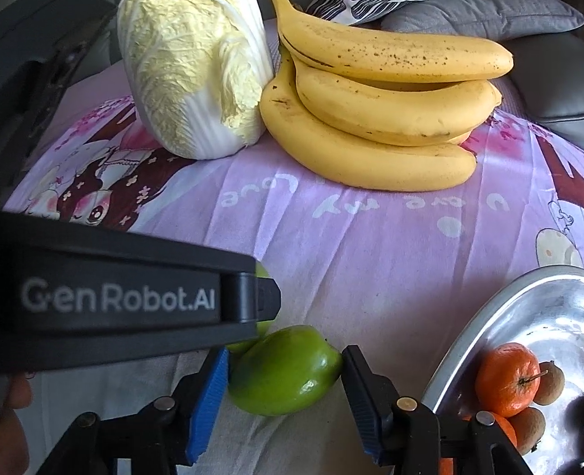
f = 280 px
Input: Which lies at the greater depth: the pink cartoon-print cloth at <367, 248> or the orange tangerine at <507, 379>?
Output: The pink cartoon-print cloth.
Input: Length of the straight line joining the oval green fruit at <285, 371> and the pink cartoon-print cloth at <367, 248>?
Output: 8.9 centimeters.
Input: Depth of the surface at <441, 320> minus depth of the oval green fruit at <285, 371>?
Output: 2.7 centimeters.
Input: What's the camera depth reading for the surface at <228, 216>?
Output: 18.6 centimeters.
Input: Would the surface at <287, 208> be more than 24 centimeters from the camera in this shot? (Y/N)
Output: N.
